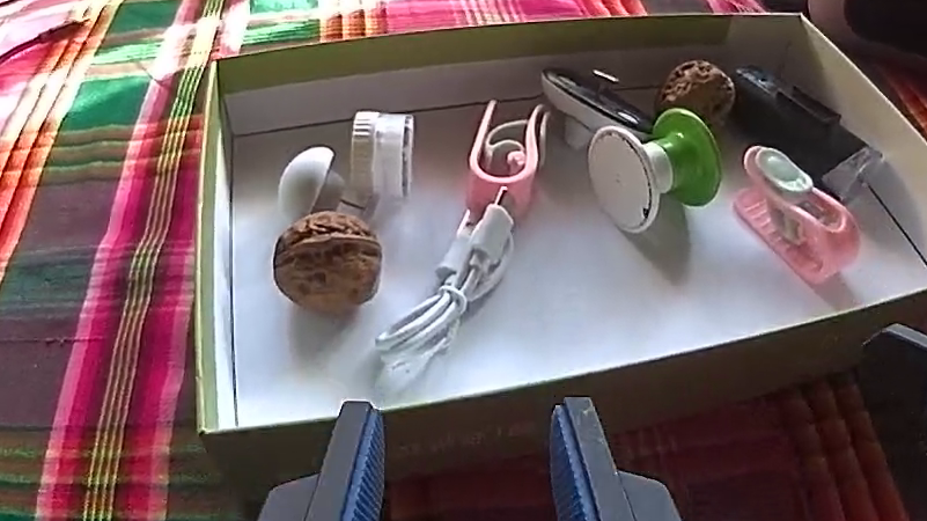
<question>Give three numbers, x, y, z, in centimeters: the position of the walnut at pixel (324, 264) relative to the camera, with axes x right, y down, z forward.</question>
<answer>(-3.6, 0.7, 18.5)</answer>
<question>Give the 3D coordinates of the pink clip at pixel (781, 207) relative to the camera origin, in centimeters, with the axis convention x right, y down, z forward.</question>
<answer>(10.2, -1.0, 21.1)</answer>
